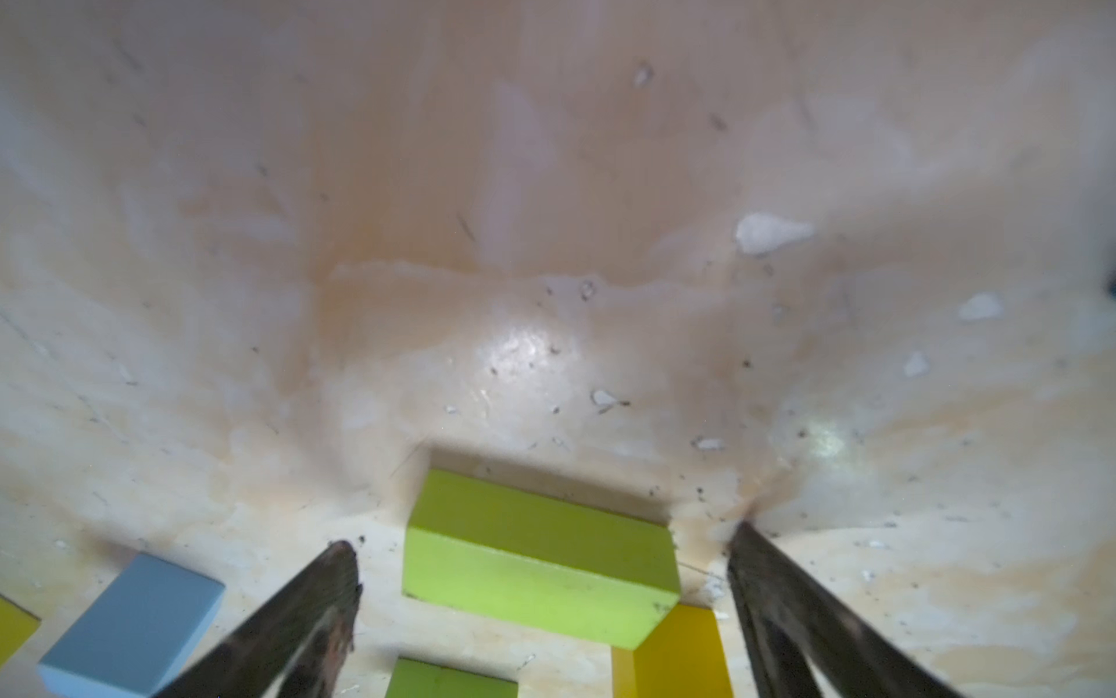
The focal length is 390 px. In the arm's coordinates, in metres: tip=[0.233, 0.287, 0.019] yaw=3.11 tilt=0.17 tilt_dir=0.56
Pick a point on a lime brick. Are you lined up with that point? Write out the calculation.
Lime brick: pixel (537, 562)
Going straight down, the gripper lands at: (548, 560)
Gap right in the picture ≈ -0.001 m
Gap up in the picture ≈ 0.012 m
Picture right, in the arm's axes = (cos(yaw), sin(yaw)) = (cos(3.11), sin(3.11)) = (-1.000, 0.032)
Picture up, in the arm's axes = (-sin(yaw), cos(yaw)) = (-0.032, -1.000)
Move = gap right * picture right + gap up * picture up = -0.001 * (-1.000, 0.032) + 0.012 * (-0.032, -1.000) = (0.001, -0.012) m
New position = tip + move = (0.233, 0.287) + (0.001, -0.012) = (0.234, 0.275) m
Length of the move = sqrt(0.001^2 + (-0.012)^2) = 0.012 m
Lined up (within 0.02 m)? 0.012 < 0.02, so yes
